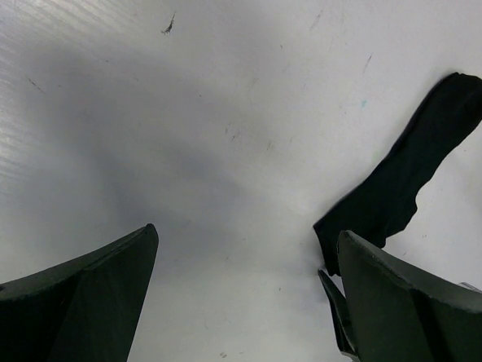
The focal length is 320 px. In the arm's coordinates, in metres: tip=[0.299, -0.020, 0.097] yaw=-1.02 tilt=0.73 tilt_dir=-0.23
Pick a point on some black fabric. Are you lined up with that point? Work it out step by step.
Black fabric: at (377, 211)
Spot straight below the gripper: (183, 181)
Offset right in the picture ≈ 0.208 m
Offset up in the picture ≈ -0.069 m
Picture right, in the arm's axes = (cos(yaw), sin(yaw)) = (cos(-1.02), sin(-1.02)) = (0.523, -0.852)
Picture up, in the arm's axes = (-sin(yaw), cos(yaw)) = (0.852, 0.523)
Move = offset right × picture right + offset up × picture up = 0.208 × (0.523, -0.852) + (-0.069) × (0.852, 0.523) = (0.050, -0.213) m
New position = tip + move = (0.299, -0.020) + (0.050, -0.213) = (0.349, -0.233) m
Distance to move = √(0.050² + (-0.213)²) = 0.219 m
Lined up (within 0.02 m)? 0.219 ≥ 0.02, so no
